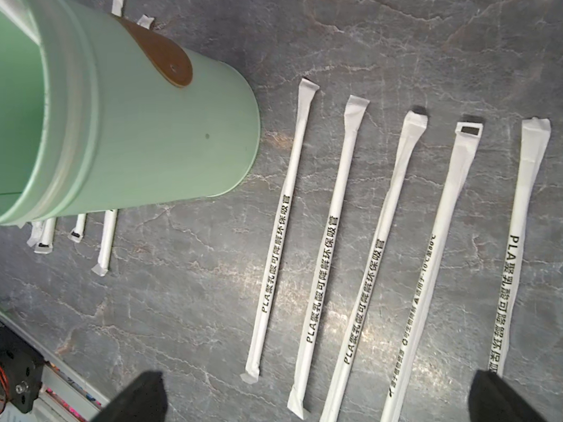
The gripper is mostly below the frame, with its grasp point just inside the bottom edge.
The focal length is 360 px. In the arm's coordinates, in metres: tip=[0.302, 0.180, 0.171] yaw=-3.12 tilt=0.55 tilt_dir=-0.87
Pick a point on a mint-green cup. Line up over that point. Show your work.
Mint-green cup: at (58, 129)
Where the gripper would land: (399, 262)
Error right in the picture ≈ -0.113 m
Error up in the picture ≈ 0.071 m
Picture right, in the arm's axes = (cos(yaw), sin(yaw)) = (cos(-3.12), sin(-3.12)) = (-1.000, -0.022)
Picture up, in the arm's axes = (-sin(yaw), cos(yaw)) = (0.022, -1.000)
Move = error right × picture right + error up × picture up = -0.113 × (-1.000, -0.022) + 0.071 × (0.022, -1.000) = (0.115, -0.069) m
Target = tip + move = (0.302, 0.180) + (0.115, -0.069) = (0.417, 0.111) m
Length of the move = √(0.115² + (-0.069)²) = 0.134 m
Lined up before the move (within 0.02 m)? 0.134 ≥ 0.02, so no
